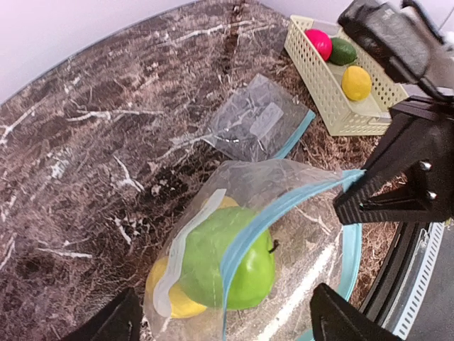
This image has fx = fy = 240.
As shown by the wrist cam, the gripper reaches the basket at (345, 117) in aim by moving up.
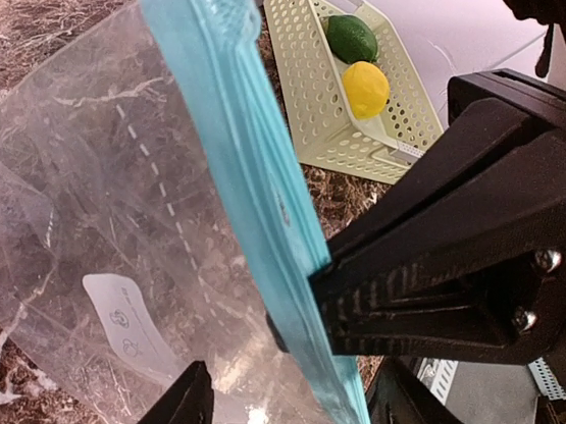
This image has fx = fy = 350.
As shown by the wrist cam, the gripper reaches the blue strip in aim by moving up.
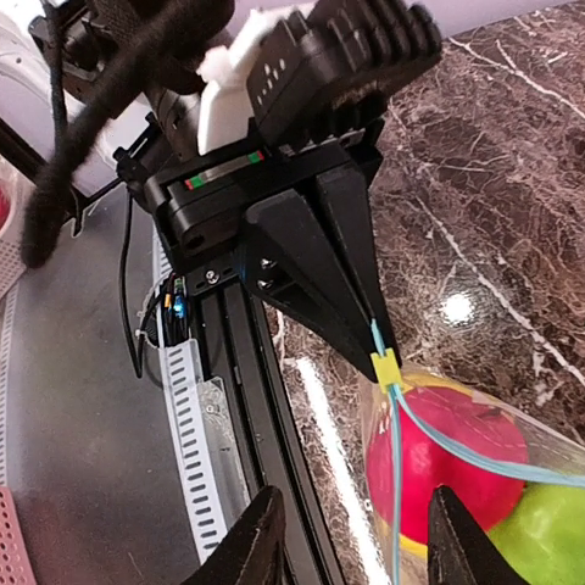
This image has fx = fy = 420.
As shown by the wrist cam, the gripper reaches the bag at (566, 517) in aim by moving down.
